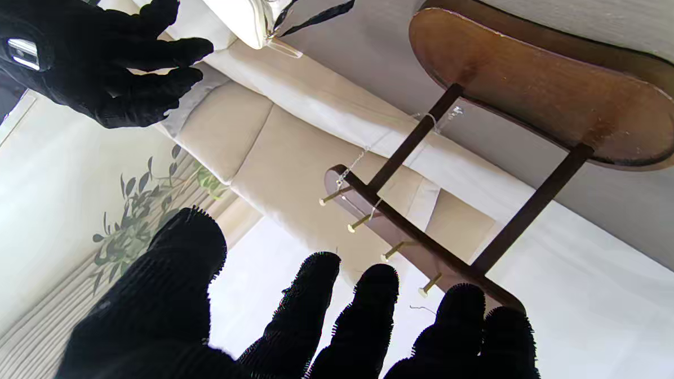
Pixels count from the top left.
The z-distance from the camera to point [330, 224] is 52.0 centimeters.
Along the camera's viewing axis, point [320, 51] is 57.7 centimeters out.
Looking at point [347, 279] and point [521, 325], the one further back is point [347, 279].
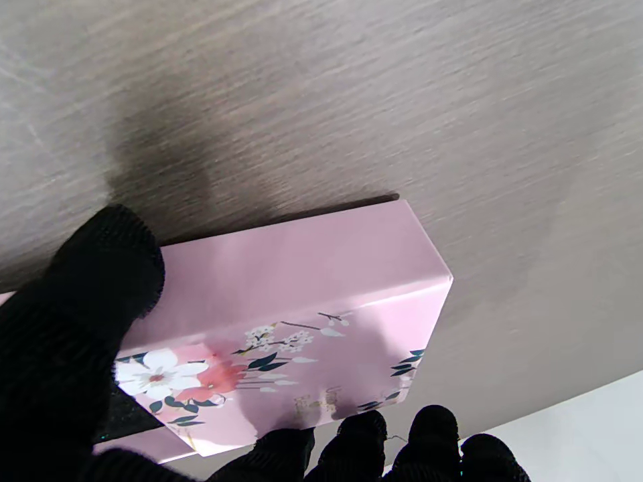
The z-distance from the camera to point [539, 41] is 8.8 centimeters.
Along the camera's viewing axis, point [228, 216] is 10.2 centimeters out.
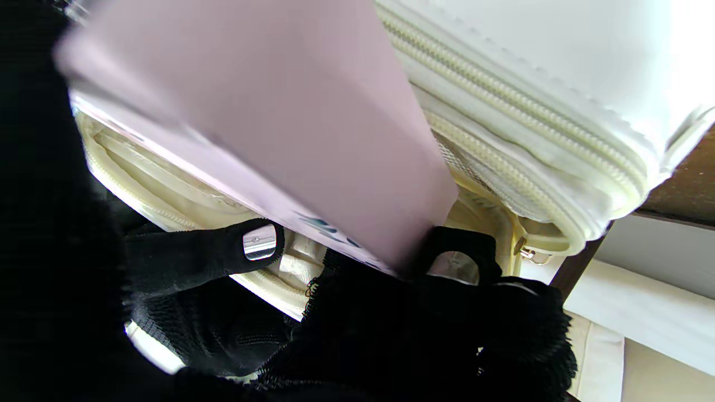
The z-distance from the camera to point [627, 316] is 32.7 centimeters.
Along the camera's viewing axis, point [672, 274] is 31.2 centimeters out.
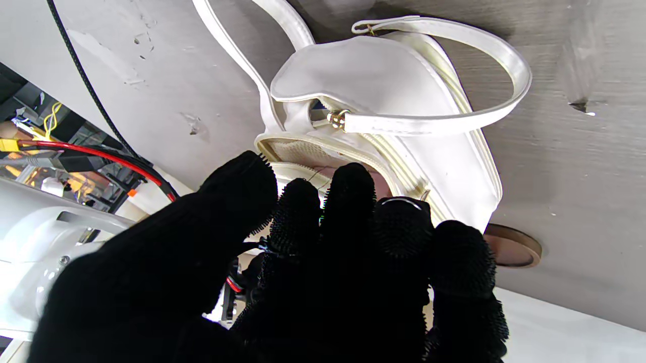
The z-distance from the camera to point [123, 20] is 29.7 centimeters.
Along the camera's viewing axis, point [600, 341] is 46.9 centimeters out.
